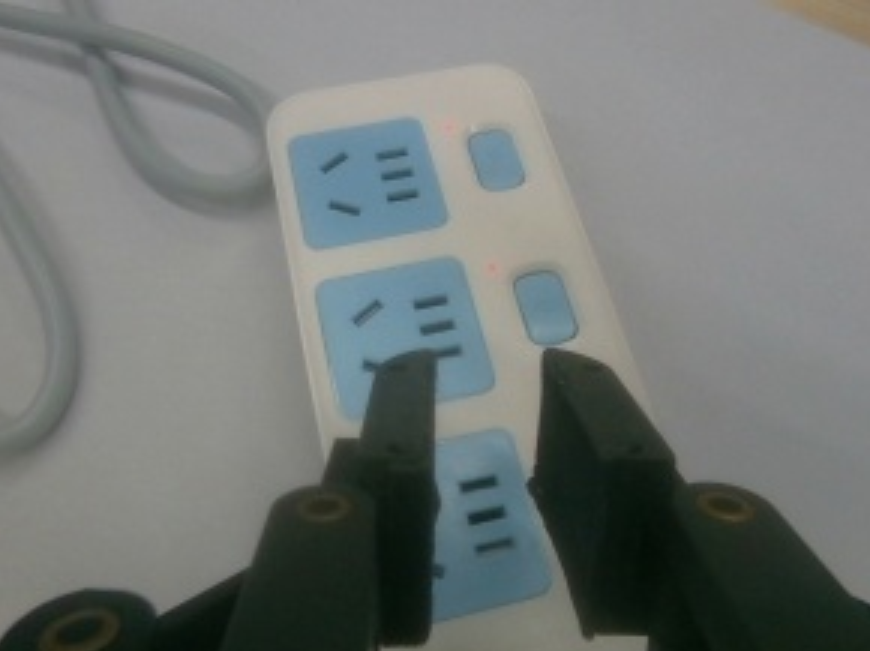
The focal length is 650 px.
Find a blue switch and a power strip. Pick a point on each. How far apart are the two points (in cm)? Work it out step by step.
Blue switch: at (550, 319), depth ≈ 14.6 cm
Power strip: at (439, 247), depth ≈ 15.2 cm
Difference across the image ≈ 3.0 cm
Depth difference = 15.2 − 14.6 = 0.6 cm
Total distance = √(difference across the image² + depth difference²) = √(3.0² + 0.6²) = 3.1 cm
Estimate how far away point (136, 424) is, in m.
0.165
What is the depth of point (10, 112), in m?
0.199
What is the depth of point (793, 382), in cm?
17.5
